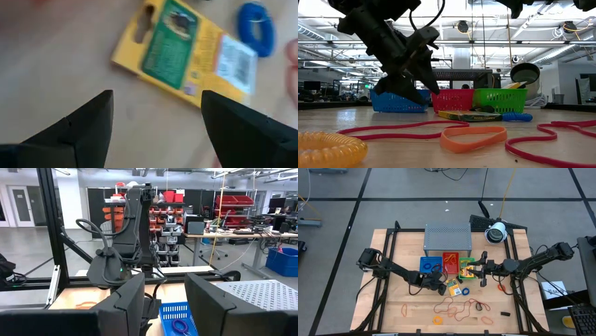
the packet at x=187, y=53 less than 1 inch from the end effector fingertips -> No
